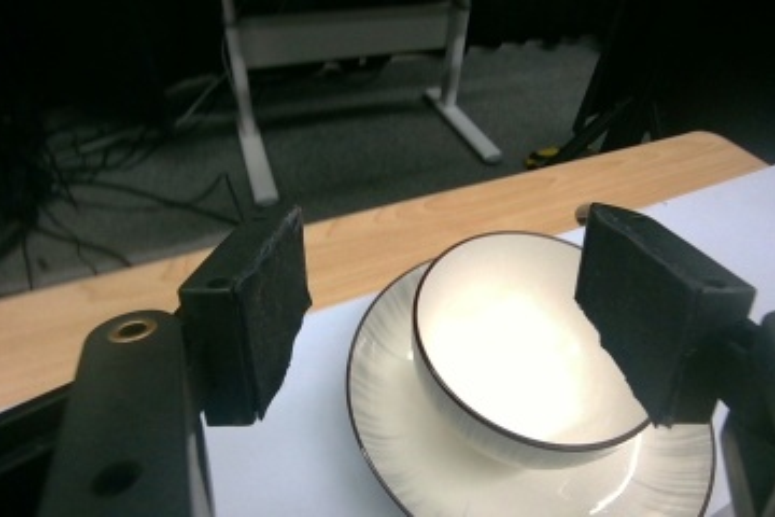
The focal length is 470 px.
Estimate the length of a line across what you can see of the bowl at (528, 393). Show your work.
Physical size ≈ 11.3 cm
Edges: (470, 240), (560, 466)
Apparent size = √((560 − 470)² + (466 − 240)²) = 243 px
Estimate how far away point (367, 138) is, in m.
1.64
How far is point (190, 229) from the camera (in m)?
1.27
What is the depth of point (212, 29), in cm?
152.1
